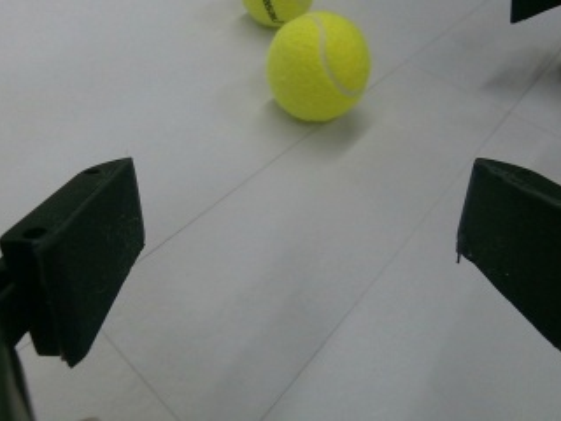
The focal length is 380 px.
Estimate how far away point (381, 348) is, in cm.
17.2
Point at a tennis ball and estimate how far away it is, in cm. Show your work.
Position in the image: (319, 51)
Edges: (267, 66), (369, 66)
Apparent size = 369 - 267 = 102 px
Real size ≈ 6.2 cm
Depth = focal length × real size / apparent size = 380 × 6.2 / 102 = 23.1 cm
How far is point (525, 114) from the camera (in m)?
0.295
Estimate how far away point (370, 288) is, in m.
0.190
